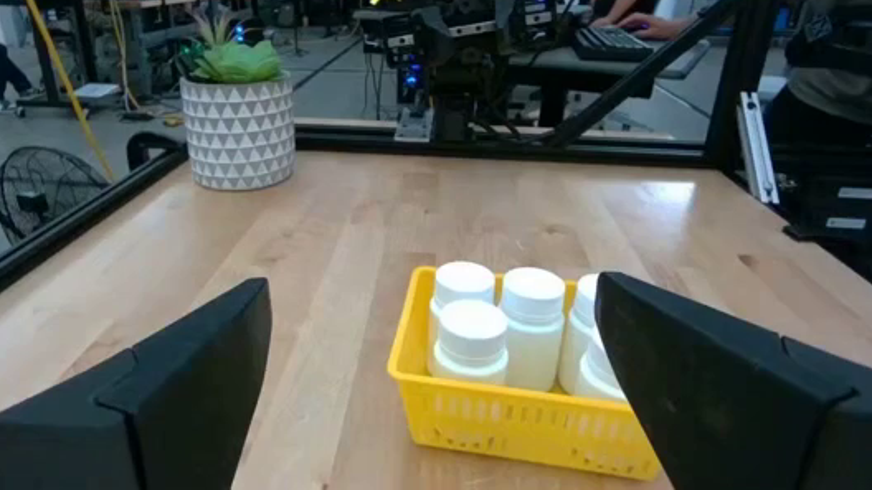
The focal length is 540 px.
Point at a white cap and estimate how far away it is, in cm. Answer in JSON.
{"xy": [532, 286], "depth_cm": 31.7}
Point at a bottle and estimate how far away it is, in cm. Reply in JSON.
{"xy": [473, 324], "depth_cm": 28.2}
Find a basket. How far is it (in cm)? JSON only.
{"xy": [550, 429], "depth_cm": 27.1}
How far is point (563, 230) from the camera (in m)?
0.55
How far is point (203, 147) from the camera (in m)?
0.63
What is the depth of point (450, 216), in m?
0.58
